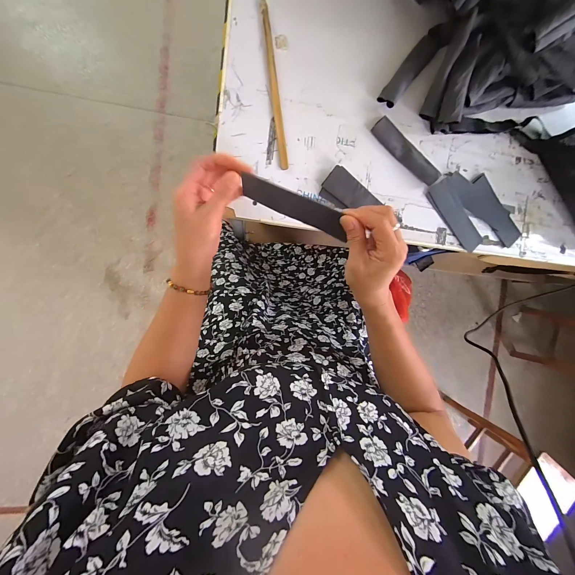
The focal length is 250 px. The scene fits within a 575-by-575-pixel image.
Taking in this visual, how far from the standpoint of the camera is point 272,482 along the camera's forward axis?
0.194 m

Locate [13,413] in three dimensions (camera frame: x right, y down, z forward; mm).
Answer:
(-1176, 542, 1091)

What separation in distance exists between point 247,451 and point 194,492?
4.6 centimetres

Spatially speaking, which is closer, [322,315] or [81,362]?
[322,315]

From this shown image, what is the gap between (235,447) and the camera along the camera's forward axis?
212 millimetres

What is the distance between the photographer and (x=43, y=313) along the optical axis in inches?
43.79

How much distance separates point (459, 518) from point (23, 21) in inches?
77.60

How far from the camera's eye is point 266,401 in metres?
0.251

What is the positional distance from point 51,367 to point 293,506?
1.410 metres

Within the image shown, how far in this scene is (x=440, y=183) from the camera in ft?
1.573

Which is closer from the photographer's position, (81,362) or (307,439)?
(307,439)

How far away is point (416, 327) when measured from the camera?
4.562ft

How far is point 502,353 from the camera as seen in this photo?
1.516 meters

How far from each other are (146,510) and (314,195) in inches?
17.46

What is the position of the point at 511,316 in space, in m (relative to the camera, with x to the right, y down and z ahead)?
(1.292, 0.167, 1.467)

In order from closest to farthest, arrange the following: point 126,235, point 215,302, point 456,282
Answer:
point 215,302 → point 126,235 → point 456,282

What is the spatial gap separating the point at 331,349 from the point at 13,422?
4.921 ft

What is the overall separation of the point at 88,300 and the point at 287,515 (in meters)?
1.279

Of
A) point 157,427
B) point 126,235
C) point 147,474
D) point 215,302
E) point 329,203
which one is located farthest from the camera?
point 126,235

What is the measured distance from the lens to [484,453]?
137.1 cm

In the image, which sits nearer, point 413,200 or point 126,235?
point 413,200

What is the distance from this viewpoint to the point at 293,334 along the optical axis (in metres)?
0.429

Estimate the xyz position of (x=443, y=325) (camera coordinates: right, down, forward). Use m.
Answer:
(0.864, 0.210, 1.404)
